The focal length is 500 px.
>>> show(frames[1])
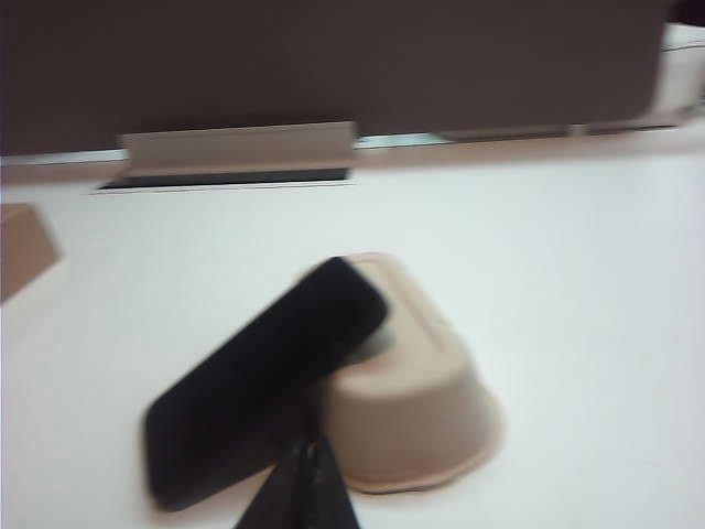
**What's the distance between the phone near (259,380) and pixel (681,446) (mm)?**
230mm

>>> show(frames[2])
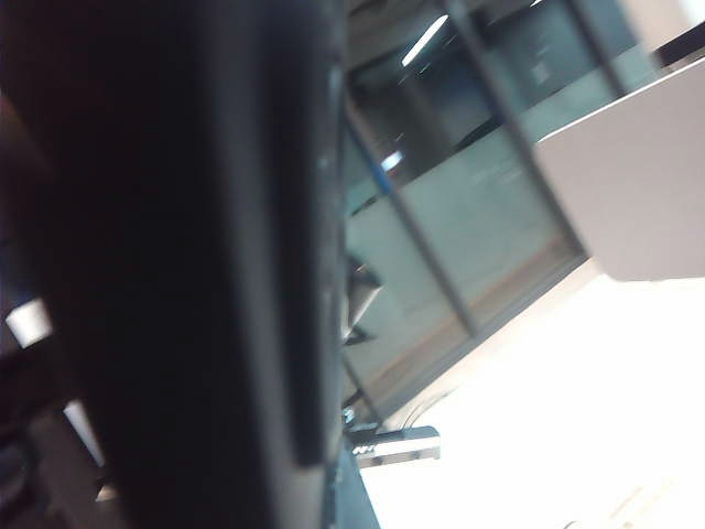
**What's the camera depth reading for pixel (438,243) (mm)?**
3765mm

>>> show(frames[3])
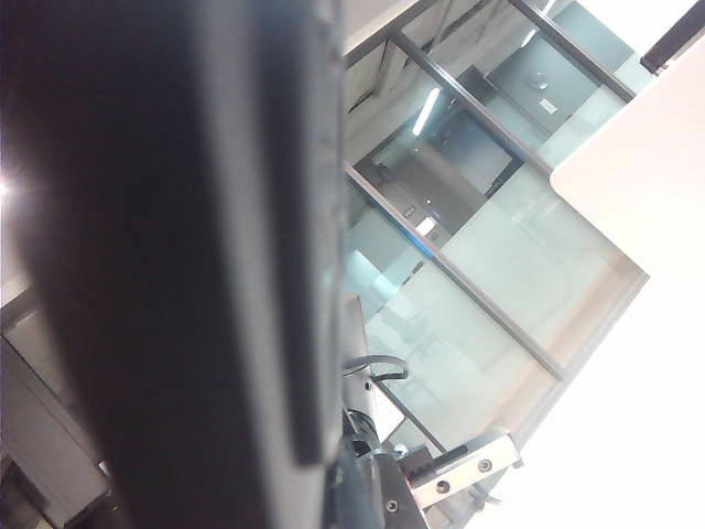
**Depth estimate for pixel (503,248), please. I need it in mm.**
3624mm

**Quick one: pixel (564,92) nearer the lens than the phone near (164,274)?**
no

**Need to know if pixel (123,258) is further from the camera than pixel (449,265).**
no

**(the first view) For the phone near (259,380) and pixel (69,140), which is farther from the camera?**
pixel (69,140)

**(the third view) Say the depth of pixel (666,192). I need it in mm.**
808mm

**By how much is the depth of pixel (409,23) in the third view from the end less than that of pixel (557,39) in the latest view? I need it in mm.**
3209mm

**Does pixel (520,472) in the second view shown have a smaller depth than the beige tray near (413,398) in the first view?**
no

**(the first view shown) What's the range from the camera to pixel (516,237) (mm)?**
491mm

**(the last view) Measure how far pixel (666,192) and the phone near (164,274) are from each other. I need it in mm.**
913mm

